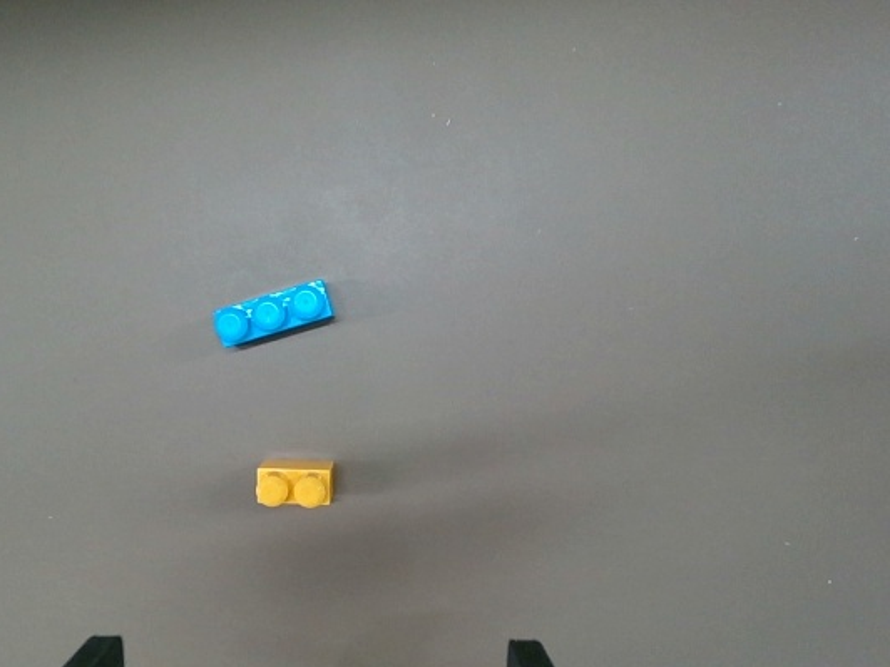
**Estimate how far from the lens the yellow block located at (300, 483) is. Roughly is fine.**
0.54m

